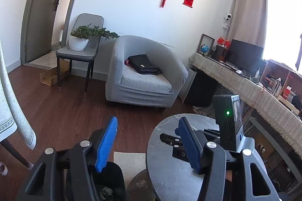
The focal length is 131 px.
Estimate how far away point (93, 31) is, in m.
1.116
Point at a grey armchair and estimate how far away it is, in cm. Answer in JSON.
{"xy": [145, 83], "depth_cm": 110.5}
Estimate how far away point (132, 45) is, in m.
1.389
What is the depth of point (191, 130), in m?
0.088
